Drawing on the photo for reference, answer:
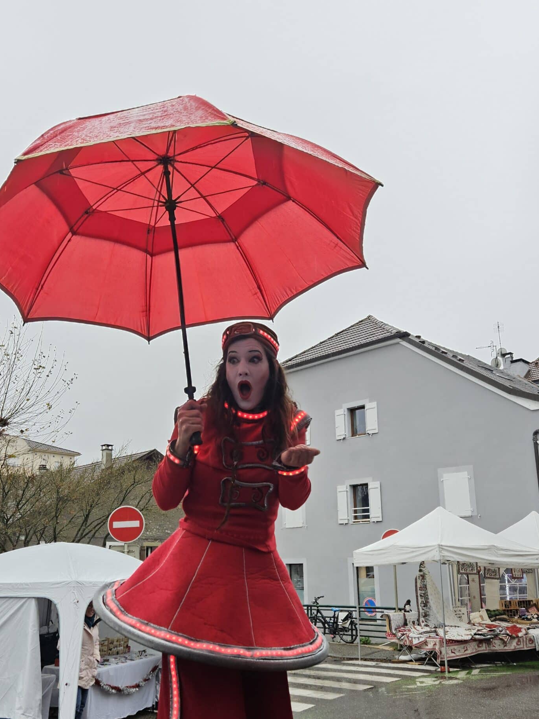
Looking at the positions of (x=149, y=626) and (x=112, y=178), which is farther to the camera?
(x=112, y=178)

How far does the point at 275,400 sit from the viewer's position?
99.8 inches

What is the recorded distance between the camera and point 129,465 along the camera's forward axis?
736 inches

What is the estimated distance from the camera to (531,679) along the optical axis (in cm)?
1102

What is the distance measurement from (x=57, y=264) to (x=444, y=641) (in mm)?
11553

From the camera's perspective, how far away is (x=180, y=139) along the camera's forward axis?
268 cm

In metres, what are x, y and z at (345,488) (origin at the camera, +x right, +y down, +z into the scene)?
(2.66, 4.51, 22.23)

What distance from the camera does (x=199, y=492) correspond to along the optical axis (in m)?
2.32

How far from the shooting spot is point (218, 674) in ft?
6.64

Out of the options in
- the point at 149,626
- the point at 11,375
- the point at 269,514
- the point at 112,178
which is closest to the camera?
the point at 149,626

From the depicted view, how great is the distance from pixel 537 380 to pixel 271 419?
30474 millimetres

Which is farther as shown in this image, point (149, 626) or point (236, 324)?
point (236, 324)

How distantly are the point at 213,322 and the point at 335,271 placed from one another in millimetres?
647

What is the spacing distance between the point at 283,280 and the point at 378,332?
69.0ft

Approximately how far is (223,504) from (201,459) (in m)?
0.20

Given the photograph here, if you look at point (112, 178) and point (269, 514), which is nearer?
point (269, 514)

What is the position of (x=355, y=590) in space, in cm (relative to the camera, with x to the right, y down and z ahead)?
(288, 770, 2095)

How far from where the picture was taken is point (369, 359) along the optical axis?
907 inches

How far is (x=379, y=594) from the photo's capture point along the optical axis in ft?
66.6

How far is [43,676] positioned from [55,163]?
6.57 metres

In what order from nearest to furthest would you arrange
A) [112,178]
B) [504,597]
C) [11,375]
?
[112,178], [11,375], [504,597]

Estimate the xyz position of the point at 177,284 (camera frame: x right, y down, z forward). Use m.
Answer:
(-0.39, -0.31, 2.74)

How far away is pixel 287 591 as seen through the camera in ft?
7.42
